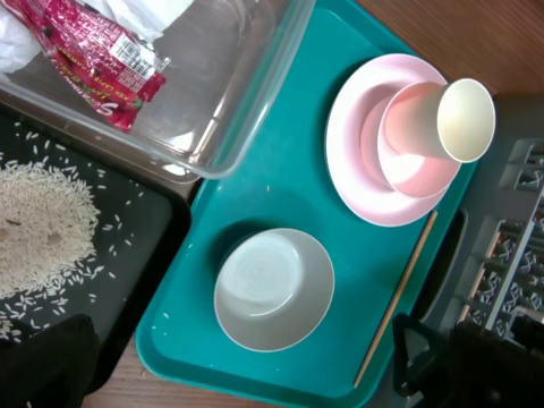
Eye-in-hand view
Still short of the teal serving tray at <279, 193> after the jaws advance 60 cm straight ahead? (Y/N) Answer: N.
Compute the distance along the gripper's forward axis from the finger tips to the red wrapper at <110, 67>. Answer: Approx. 20.6 cm.
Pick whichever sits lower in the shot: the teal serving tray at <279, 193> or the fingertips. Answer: The fingertips.
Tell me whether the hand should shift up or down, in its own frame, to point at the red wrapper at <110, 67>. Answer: Up.
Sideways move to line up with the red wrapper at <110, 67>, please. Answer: 11.7 cm left.
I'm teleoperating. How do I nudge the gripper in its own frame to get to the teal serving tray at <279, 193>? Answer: 0.5 cm right / 8.4 cm down / 27.5 cm forward.
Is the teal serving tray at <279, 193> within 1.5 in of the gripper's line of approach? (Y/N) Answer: N.
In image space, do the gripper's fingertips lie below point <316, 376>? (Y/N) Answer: N.
